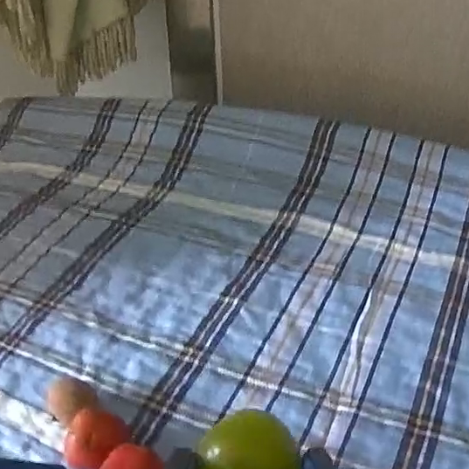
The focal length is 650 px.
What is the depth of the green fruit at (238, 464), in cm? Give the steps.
Actual size ≈ 2.1 cm
Edges: (199, 464), (300, 464)
Apparent size = 300 − 199 = 101 px
Distance = focal length × actual size ÷ apparent size = 650 × 2.1 ÷ 101 = 13.5 cm
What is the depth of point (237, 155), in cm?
48.9
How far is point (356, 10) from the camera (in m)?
0.538
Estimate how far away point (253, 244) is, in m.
0.425
